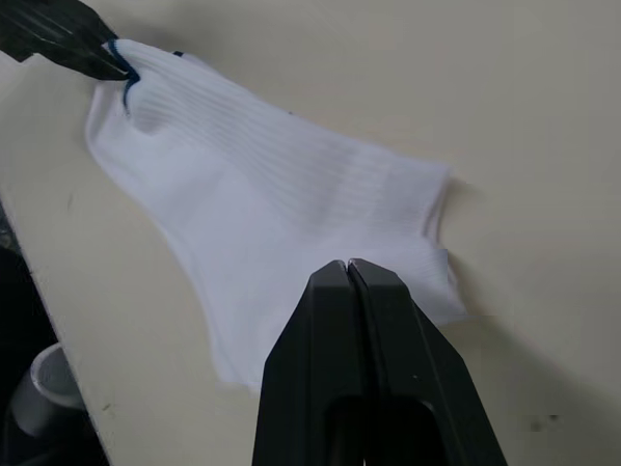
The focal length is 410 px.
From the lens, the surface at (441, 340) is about 6.7 cm away.
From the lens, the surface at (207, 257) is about 17.5 cm away.
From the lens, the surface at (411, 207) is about 13.1 cm away.
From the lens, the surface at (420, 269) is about 12.2 cm away.
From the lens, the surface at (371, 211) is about 13.2 cm away.
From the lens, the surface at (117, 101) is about 24.9 cm away.
